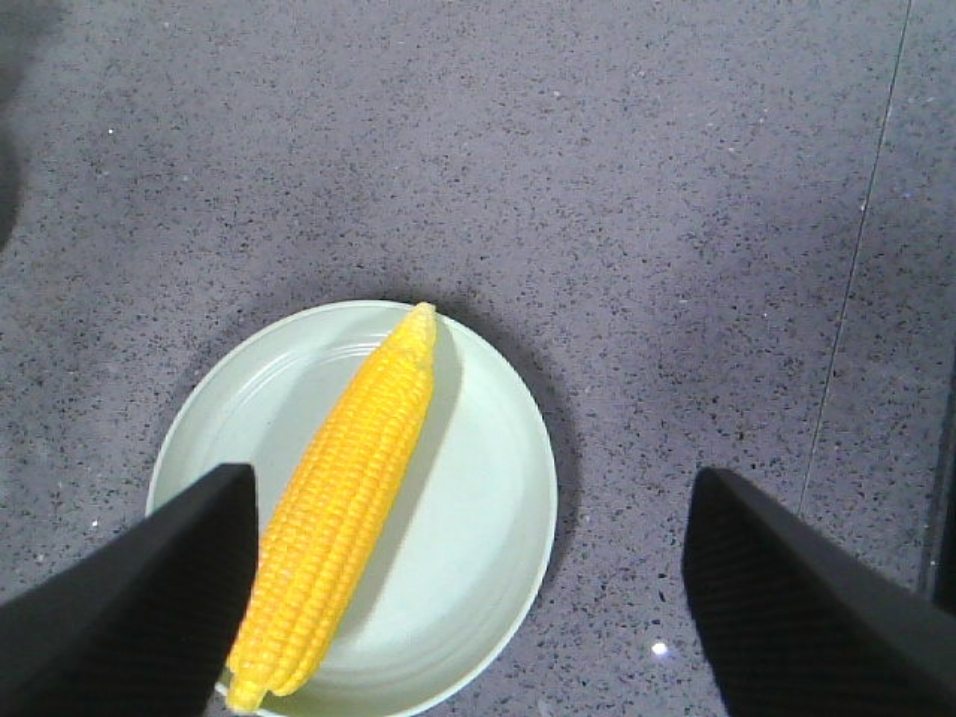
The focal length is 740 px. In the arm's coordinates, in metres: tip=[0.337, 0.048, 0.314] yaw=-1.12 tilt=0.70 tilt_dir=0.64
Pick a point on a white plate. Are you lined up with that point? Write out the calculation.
White plate: pixel (450, 583)
Where the gripper would land, going straight down: (541, 560)
Error right in the picture ≈ -0.044 m
Error up in the picture ≈ -0.010 m
Picture right, in the arm's axes = (cos(yaw), sin(yaw)) = (cos(-1.12), sin(-1.12)) = (0.436, -0.900)
Picture up, in the arm's axes = (-sin(yaw), cos(yaw)) = (0.900, 0.436)
Move = error right * picture right + error up * picture up = -0.044 * (0.436, -0.900) + (-0.010) * (0.900, 0.436) = (-0.028, 0.035) m
New position = tip + move = (0.337, 0.048) + (-0.028, 0.035) = (0.309, 0.083) m
Length of the move = sqrt((-0.028)^2 + 0.035^2) = 0.045 m
Lined up (within 0.02 m)? 0.045 >= 0.02, so no
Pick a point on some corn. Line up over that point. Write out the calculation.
Corn: pixel (330, 516)
Where the gripper would land, going straight down: (541, 560)
Error right in the picture ≈ -0.089 m
Error up in the picture ≈ 0.016 m
Picture right, in the arm's axes = (cos(yaw), sin(yaw)) = (cos(-1.12), sin(-1.12)) = (0.436, -0.900)
Picture up, in the arm's axes = (-sin(yaw), cos(yaw)) = (0.900, 0.436)
Move = error right * picture right + error up * picture up = -0.089 * (0.436, -0.900) + 0.016 * (0.900, 0.436) = (-0.024, 0.087) m
New position = tip + move = (0.337, 0.048) + (-0.024, 0.087) = (0.313, 0.135) m
Length of the move = sqrt((-0.024)^2 + 0.087^2) = 0.090 m
Lined up before moving (within 0.02 m)? 0.090 >= 0.02, so no
